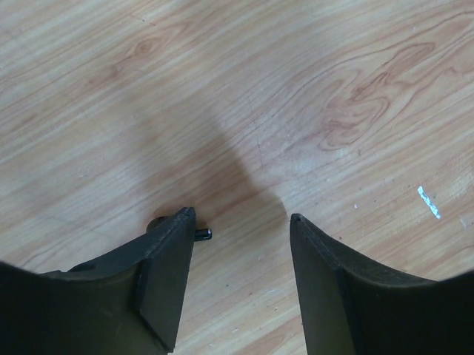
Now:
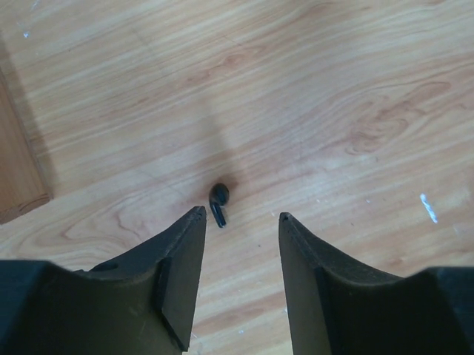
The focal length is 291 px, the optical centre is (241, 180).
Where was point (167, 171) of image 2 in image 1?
[85, 211]
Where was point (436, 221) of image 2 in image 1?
[440, 216]
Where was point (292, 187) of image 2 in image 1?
[257, 205]
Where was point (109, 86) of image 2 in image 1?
out of view
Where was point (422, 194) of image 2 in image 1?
[419, 187]
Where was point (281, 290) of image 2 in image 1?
[266, 332]
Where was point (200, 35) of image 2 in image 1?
[94, 16]
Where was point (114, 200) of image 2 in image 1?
[17, 262]
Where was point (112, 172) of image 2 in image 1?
[5, 225]
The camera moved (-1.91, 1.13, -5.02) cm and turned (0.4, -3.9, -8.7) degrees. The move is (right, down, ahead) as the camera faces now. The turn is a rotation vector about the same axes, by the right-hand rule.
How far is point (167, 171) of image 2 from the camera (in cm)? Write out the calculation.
Match in image 1: (85, 211)
Lens distortion: small
With the camera's turn undone = (85, 211) rotated by (-0.4, 3.9, 8.7) degrees = (107, 190)
Disparity in x = 107 - 167 = -60 px
Pixels from centre = 107 - 241 = -134 px
Depth = (focal length * move right - pixels from centre * move ahead) / disparity = (291 * (-1.91) - (-134) * (-5.02)) / (-60) = (-555.81 - 672.68) / (-60) = -1228.49 / (-60) = 20.5 cm
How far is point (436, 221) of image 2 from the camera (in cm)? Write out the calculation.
Match in image 1: (440, 216)
Lens distortion: small
With the camera's turn undone = (440, 216) rotated by (-0.4, 3.9, 8.7) degrees = (462, 253)
Disparity in y = 253 - 221 = 32 px
Pixels from centre = 253 - 180 = 73 px
Depth = (focal length * move down - pixels from centre * move ahead) / disparity = (291 * 1.13 - 73 * (-5.02)) / 32 = (328.83 - (-366.46)) / 32 = 695.29 / 32 = 21.7 cm
